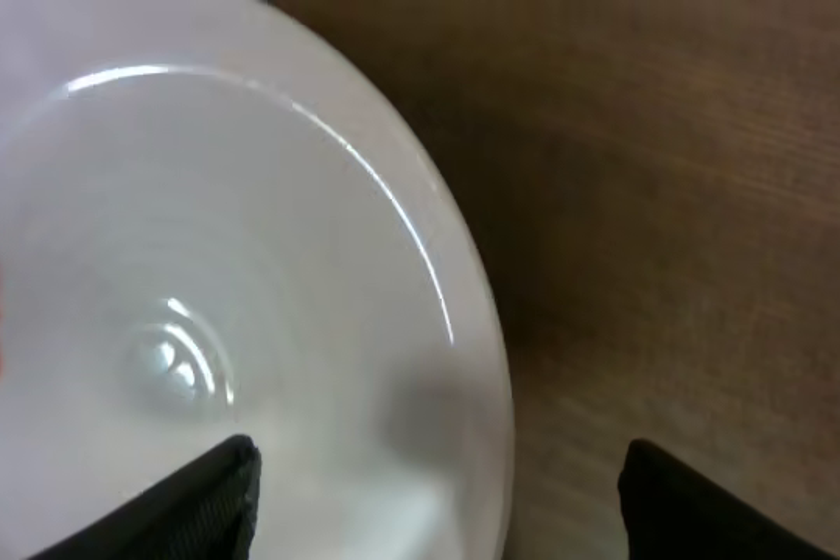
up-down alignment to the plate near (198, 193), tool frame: 0.035 m up
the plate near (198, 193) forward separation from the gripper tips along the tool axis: 0.061 m
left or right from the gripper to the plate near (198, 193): Left
